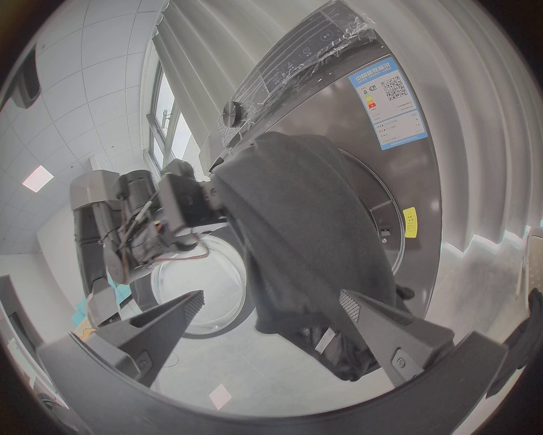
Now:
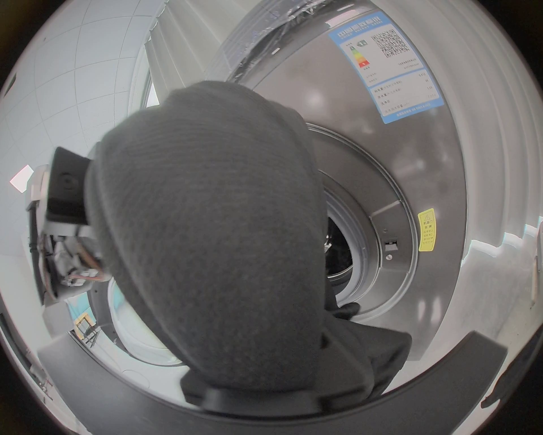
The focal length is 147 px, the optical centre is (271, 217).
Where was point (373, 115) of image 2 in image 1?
[374, 142]
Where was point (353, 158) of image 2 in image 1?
[359, 170]
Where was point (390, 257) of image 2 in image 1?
[385, 240]
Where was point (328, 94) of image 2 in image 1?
[344, 124]
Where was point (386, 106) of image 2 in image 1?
[384, 137]
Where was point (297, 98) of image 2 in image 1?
[321, 125]
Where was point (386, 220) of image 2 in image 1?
[381, 213]
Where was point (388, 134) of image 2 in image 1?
[383, 156]
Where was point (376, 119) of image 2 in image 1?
[376, 145]
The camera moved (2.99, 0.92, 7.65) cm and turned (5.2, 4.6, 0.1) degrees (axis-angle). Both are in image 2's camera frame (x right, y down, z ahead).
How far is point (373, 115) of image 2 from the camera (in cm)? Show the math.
In image 1: (374, 142)
Lens distortion: too large to triangulate
Depth by eye ~ 10.2 cm
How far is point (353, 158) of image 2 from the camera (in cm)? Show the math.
In image 1: (359, 170)
Lens distortion: too large to triangulate
Depth by eye ~ 13.6 cm
